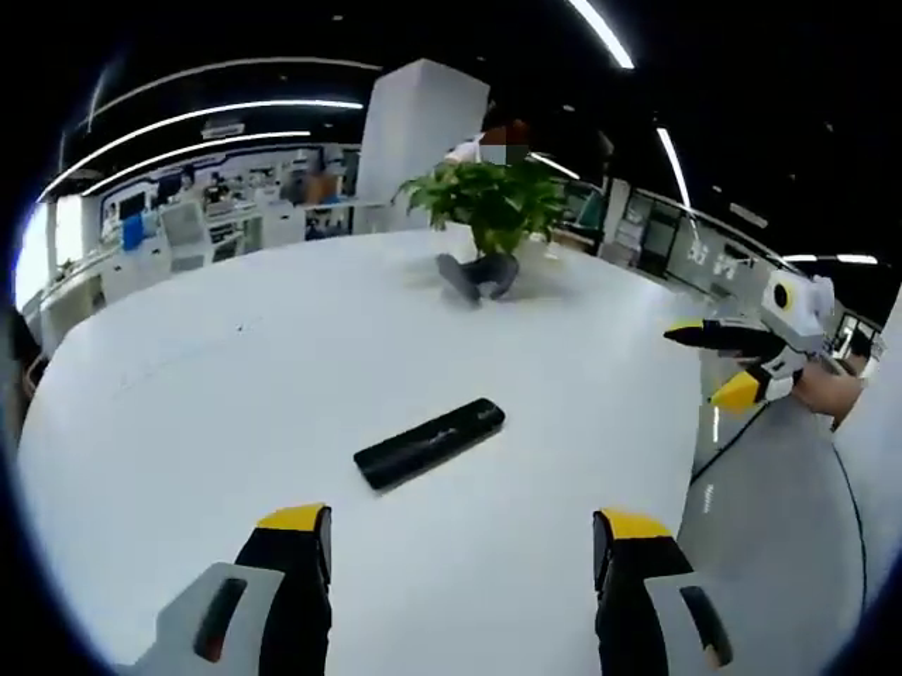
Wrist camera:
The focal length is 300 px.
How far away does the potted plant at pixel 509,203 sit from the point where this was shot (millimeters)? ~504 millimeters
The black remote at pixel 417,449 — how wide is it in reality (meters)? ~0.038 meters
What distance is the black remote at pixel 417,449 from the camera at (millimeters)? ~240 millimeters
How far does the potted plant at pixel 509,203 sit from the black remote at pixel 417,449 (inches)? ~18.6 inches
